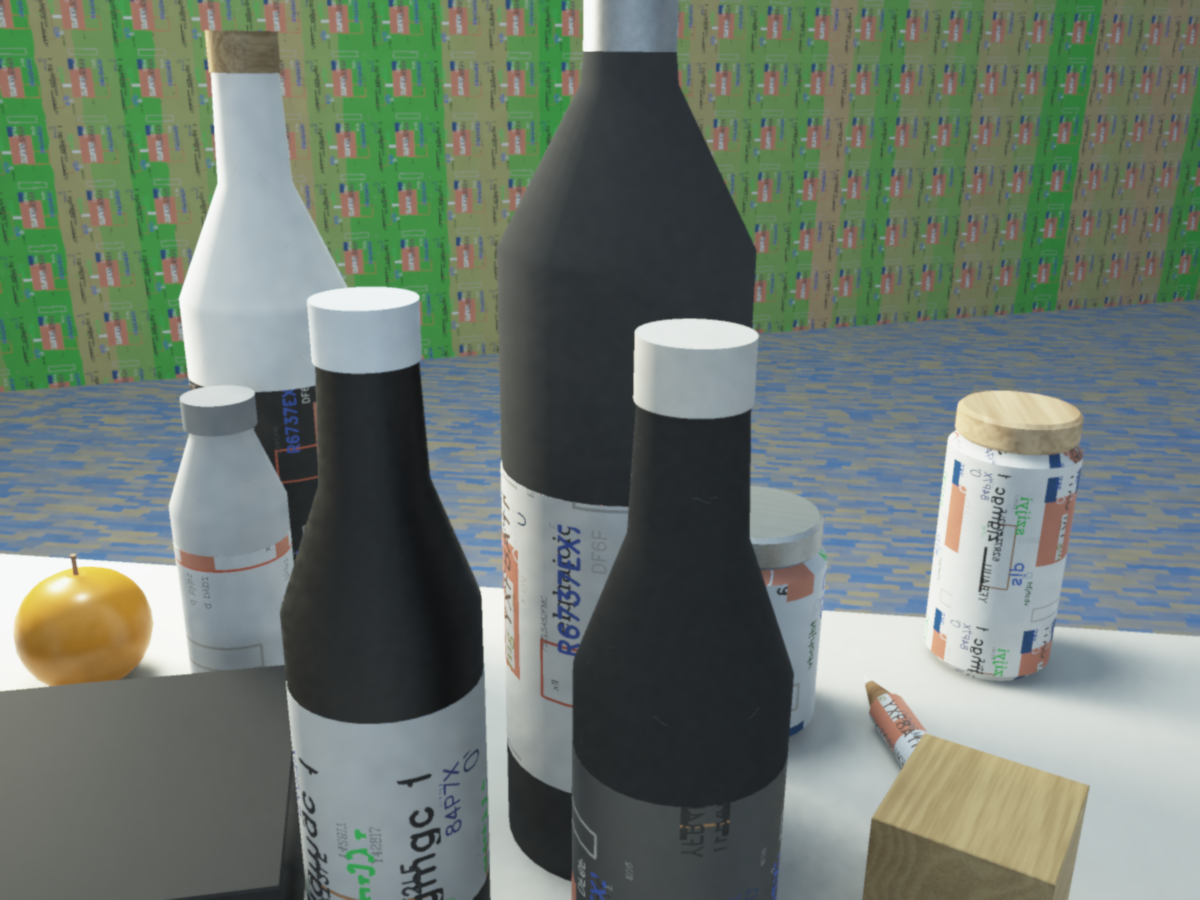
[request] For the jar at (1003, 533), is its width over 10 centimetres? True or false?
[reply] false
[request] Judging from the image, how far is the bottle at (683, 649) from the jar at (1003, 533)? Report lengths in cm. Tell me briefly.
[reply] Straight line: 30.3 centimetres.
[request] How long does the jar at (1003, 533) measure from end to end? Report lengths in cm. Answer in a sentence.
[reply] I make the jar at (1003, 533) about 14.3 centimetres.
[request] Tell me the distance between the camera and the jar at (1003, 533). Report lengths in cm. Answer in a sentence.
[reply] I'd say 52.7 centimetres.
